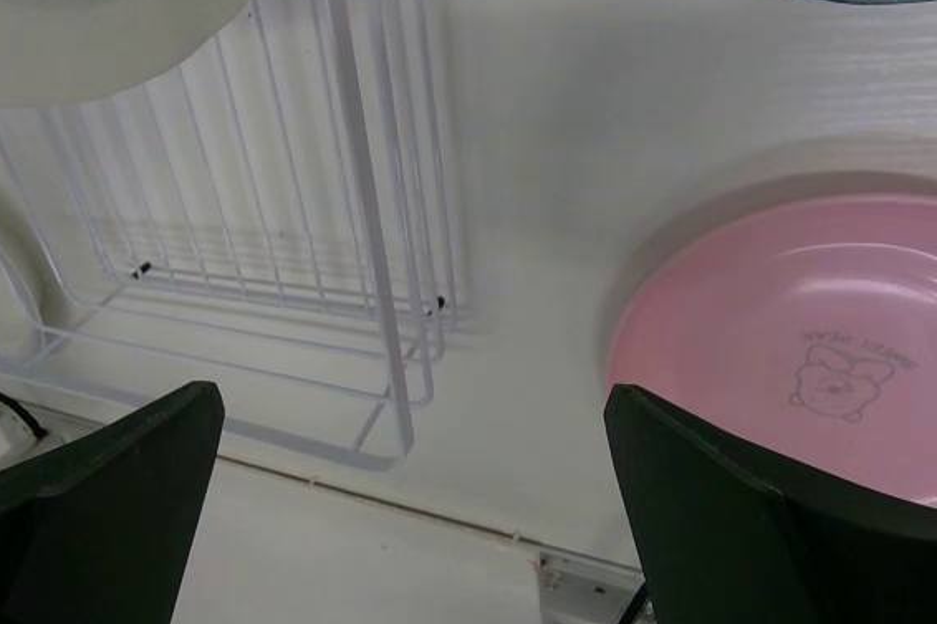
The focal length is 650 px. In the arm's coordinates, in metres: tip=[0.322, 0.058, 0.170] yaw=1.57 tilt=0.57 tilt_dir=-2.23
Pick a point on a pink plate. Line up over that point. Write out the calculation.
Pink plate: pixel (788, 328)
Where the gripper would land: (593, 169)
Offset right in the picture ~ 0.094 m
Offset up in the picture ~ -0.059 m
Picture right, in the arm's axes = (cos(yaw), sin(yaw)) = (cos(1.57), sin(1.57)) = (0.001, 1.000)
Picture up, in the arm's axes = (-sin(yaw), cos(yaw)) = (-1.000, 0.001)
Move = offset right * picture right + offset up * picture up = 0.094 * (0.001, 1.000) + (-0.059) * (-1.000, 0.001) = (0.059, 0.094) m
New position = tip + move = (0.322, 0.058) + (0.059, 0.094) = (0.381, 0.152) m
Distance to move = sqrt(0.059**2 + 0.094**2) = 0.111 m
Lined up to begin with (within 0.02 m)? 0.111 >= 0.02, so no
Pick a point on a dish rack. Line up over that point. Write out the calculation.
Dish rack: pixel (239, 219)
Where the gripper would land: (593, 169)
Offset right in the picture ~ -0.212 m
Offset up in the picture ~ -0.062 m
Picture right, in the arm's axes = (cos(yaw), sin(yaw)) = (cos(1.57), sin(1.57)) = (0.001, 1.000)
Picture up, in the arm's axes = (-sin(yaw), cos(yaw)) = (-1.000, 0.001)
Move = offset right * picture right + offset up * picture up = -0.212 * (0.001, 1.000) + (-0.062) * (-1.000, 0.001) = (0.062, -0.212) m
New position = tip + move = (0.322, 0.058) + (0.062, -0.212) = (0.384, -0.154) m
Distance to move = sqrt(0.062**2 + (-0.212)**2) = 0.221 m
Lined up to begin with (within 0.02 m)? 0.221 >= 0.02, so no
